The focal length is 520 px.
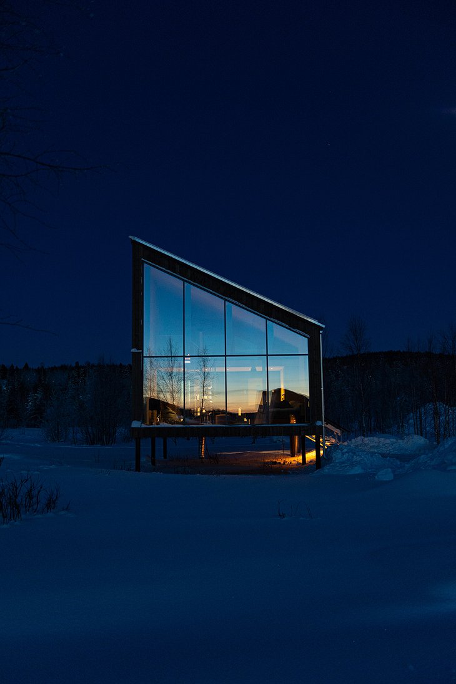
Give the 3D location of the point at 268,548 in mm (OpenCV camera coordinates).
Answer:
(383, 1970, 4930)

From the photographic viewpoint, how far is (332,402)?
57.6m

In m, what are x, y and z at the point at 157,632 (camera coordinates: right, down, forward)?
(-0.40, 1.63, 2.90)

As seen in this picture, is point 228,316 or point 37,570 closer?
point 37,570

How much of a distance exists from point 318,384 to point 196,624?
1440 centimetres

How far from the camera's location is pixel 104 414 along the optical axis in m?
35.0

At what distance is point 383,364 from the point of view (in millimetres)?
74312

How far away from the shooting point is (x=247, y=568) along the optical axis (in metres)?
4.23

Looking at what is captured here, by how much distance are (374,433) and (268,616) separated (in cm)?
3402

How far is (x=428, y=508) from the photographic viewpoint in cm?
692

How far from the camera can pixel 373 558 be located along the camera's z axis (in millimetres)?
4434

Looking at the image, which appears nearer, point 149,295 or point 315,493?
point 315,493

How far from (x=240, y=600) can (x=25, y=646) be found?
136 cm

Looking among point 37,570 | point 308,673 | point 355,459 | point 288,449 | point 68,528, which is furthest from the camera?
point 288,449

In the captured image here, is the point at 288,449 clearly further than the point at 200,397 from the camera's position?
Yes

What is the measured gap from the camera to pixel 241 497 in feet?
28.8

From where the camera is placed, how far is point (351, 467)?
14.9m

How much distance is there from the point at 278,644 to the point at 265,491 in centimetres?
714

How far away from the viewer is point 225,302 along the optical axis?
17062 mm

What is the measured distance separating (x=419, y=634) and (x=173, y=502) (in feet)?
19.9

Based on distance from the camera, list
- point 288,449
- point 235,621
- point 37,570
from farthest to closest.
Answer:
point 288,449
point 37,570
point 235,621

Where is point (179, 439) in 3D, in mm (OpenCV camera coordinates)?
(-4027, 8080, 43094)

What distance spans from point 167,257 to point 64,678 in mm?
15131
